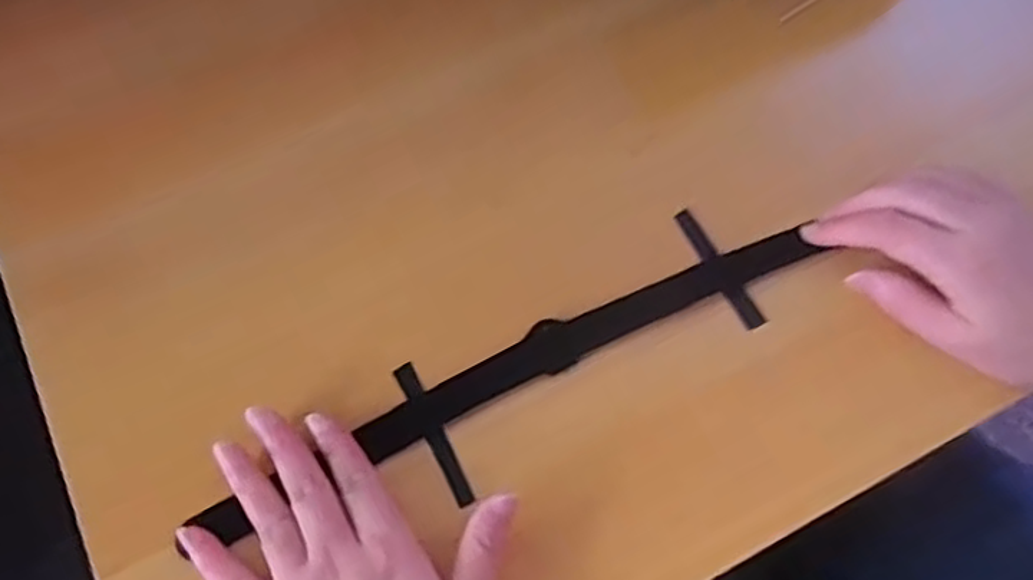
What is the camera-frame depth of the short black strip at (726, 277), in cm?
41.6
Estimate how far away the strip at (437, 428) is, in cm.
39.1
